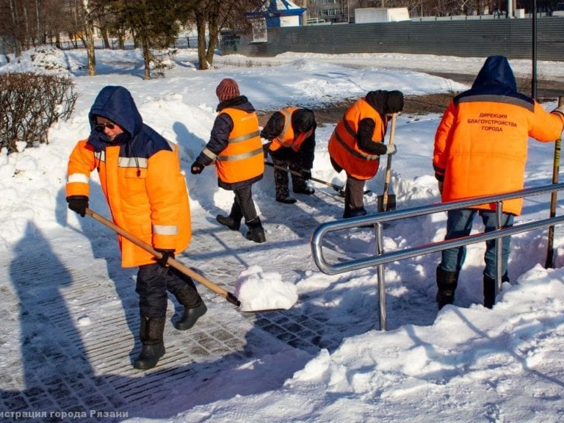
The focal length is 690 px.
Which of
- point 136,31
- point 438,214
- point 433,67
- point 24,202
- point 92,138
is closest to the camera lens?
point 92,138

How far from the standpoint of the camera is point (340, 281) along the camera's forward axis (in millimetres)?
5765

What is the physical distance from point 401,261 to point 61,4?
54447 millimetres

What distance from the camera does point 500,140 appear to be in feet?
14.9

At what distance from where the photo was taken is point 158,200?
14.6 feet

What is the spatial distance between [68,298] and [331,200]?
3937 mm

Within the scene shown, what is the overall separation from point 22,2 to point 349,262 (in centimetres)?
4096

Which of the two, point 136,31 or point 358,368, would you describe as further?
point 136,31

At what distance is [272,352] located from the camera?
15.2ft

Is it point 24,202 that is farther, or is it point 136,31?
point 136,31

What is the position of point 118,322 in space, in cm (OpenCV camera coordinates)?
(-125, 85, 529)

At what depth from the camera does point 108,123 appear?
430cm

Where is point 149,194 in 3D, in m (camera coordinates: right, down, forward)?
(-0.85, -0.11, 4.44)

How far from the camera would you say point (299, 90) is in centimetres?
1871

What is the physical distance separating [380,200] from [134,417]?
426 centimetres

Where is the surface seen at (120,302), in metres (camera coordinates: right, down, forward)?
(-1.33, 0.75, 5.67)

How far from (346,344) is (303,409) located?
0.68 metres

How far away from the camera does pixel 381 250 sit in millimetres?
4192

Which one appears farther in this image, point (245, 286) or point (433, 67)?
point (433, 67)

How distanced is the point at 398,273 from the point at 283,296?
1109mm

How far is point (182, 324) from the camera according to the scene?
16.6ft

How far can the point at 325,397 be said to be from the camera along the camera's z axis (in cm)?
337

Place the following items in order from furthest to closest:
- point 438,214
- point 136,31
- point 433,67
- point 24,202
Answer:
point 433,67, point 136,31, point 24,202, point 438,214
